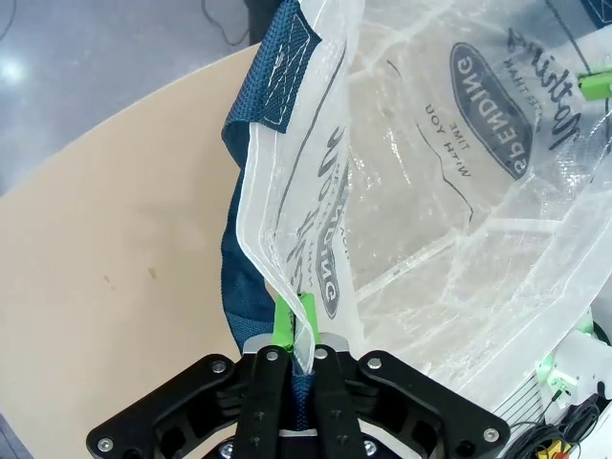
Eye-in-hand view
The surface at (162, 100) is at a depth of 36.5 centimetres.
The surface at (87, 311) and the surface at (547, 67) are 51.4 centimetres apart.
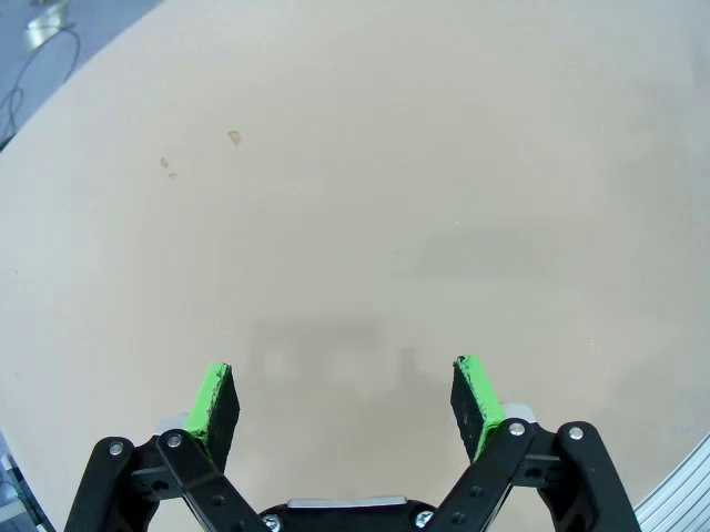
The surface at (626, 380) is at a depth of 22.5 centimetres.
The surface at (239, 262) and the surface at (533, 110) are 23.0 centimetres apart.
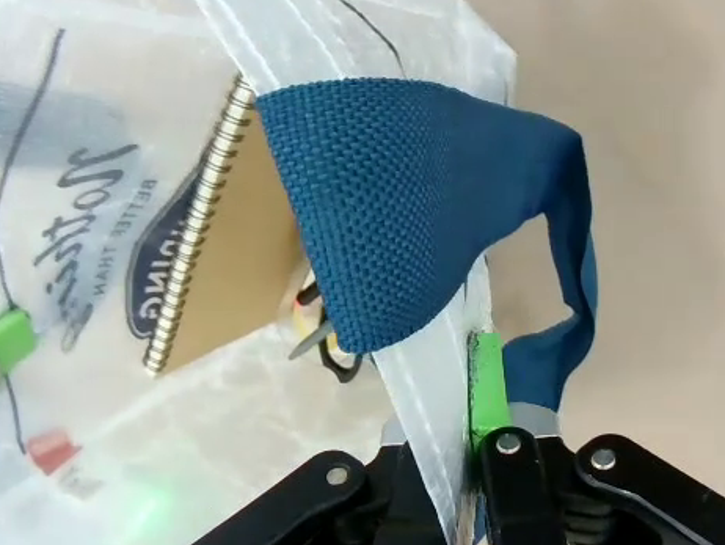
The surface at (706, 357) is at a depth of 34.4 centimetres.
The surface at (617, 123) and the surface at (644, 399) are 20.0 centimetres apart.
